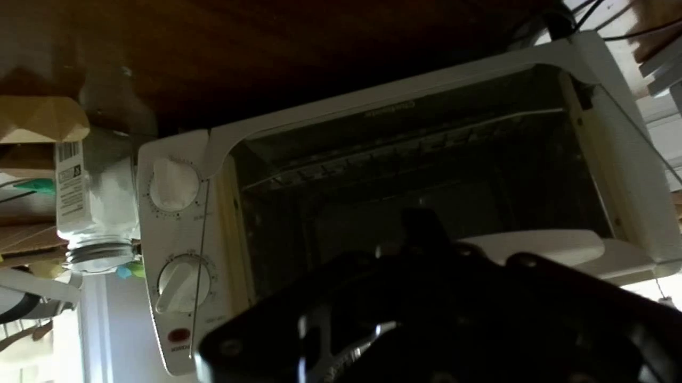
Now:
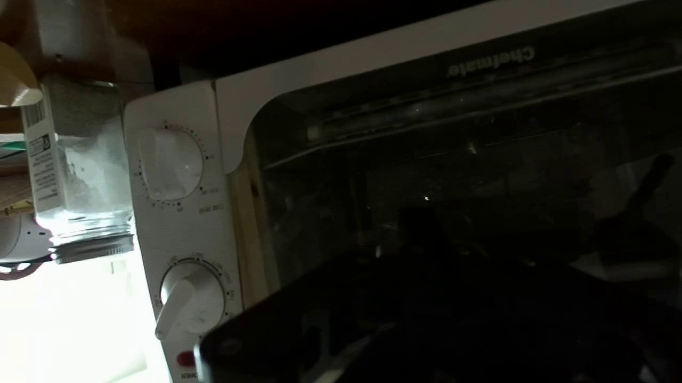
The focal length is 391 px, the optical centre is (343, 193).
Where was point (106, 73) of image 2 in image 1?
[122, 126]
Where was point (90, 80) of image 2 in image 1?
[111, 130]
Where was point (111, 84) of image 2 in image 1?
[125, 134]
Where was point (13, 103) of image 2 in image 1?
[64, 139]
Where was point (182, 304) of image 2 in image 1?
[181, 281]
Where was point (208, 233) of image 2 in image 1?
[200, 234]
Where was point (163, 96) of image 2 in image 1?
[170, 139]
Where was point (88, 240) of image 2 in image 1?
[100, 243]
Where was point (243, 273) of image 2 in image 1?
[226, 262]
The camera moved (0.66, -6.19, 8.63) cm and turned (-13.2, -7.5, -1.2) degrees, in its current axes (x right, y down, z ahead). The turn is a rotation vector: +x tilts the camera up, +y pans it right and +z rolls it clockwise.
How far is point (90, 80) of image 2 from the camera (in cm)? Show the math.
In image 1: (111, 130)
Lens distortion: small
With the camera's turn undone = (111, 130) rotated by (13.2, 7.5, 1.2) degrees = (166, 35)
Parallax in x = 166 - 90 = 76 px
Pixels from centre = 166 - 343 = -177 px
Depth = (focal length * move right - pixels from centre * move ahead) / parallax = (391 * 0.66 - (-177) * 8.63) / 76 = (258.06 - (-1527.51)) / 76 = 1785.57 / 76 = 23.5 cm
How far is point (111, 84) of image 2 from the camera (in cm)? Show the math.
In image 1: (125, 134)
Lens distortion: small
With the camera's turn undone = (125, 134) rotated by (13.2, 7.5, 1.2) degrees = (179, 40)
Parallax in x = 179 - 111 = 68 px
Pixels from centre = 179 - 343 = -164 px
Depth = (focal length * move right - pixels from centre * move ahead) / parallax = (391 * 0.66 - (-164) * 8.63) / 68 = (258.06 - (-1415.32)) / 68 = 1673.38 / 68 = 24.6 cm
